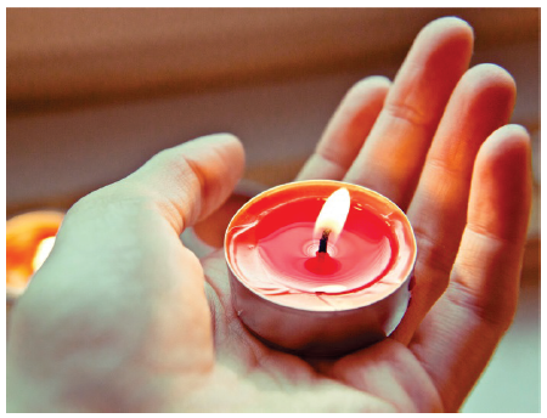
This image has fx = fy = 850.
the tea light candle at pixel (320, 267) width estimate (mm): 37
